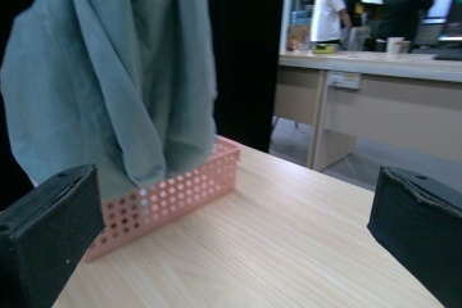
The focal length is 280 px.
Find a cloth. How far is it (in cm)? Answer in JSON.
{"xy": [108, 69], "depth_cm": 20.2}
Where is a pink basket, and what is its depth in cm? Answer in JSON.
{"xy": [137, 212], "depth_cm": 36.6}
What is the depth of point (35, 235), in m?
0.06
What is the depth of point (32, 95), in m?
0.21
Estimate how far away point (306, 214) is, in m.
0.43
